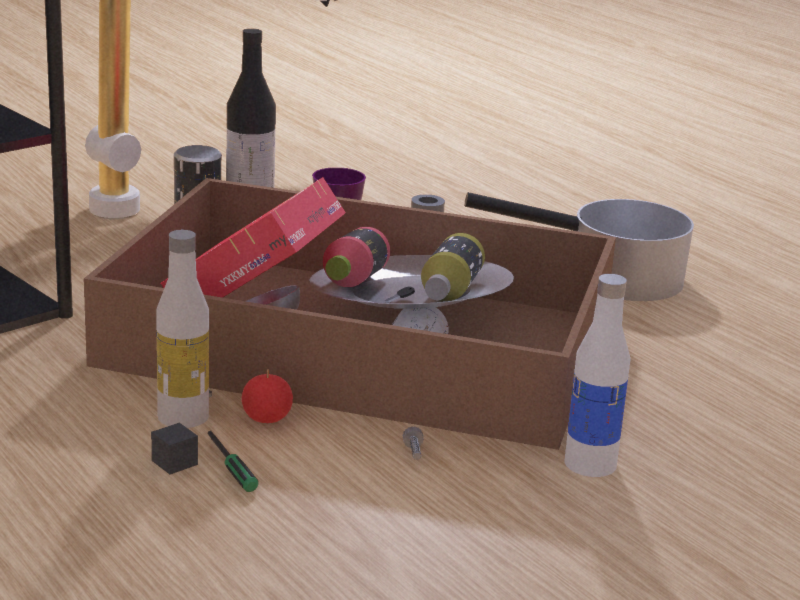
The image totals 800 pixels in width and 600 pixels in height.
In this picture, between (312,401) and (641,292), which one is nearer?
(312,401)

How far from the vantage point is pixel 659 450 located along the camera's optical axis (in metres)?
1.769

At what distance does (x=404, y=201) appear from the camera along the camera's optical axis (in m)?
2.496

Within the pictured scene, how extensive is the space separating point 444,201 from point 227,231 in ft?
1.346

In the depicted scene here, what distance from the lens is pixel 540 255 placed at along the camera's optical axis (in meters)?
2.093

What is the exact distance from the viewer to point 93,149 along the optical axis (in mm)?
2327

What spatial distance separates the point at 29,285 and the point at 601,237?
2.589 ft

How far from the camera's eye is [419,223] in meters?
2.122

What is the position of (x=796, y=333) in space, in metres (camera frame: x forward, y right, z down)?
(2.094, 0.552, 0.047)

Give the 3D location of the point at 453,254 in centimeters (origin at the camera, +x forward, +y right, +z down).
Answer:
(191.7, 6.8, -5.8)

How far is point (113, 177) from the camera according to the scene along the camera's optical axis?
7.667 ft

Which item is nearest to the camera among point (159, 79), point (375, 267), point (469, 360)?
point (469, 360)

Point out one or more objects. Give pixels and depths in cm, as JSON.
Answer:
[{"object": "bottle", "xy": [251, 120], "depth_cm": 228.6}]

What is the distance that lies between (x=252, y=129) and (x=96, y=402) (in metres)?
0.636

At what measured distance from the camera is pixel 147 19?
3531 mm

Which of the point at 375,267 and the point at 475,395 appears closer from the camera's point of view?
the point at 475,395

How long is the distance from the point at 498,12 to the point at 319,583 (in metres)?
2.533

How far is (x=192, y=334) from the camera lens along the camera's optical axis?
1.712 metres
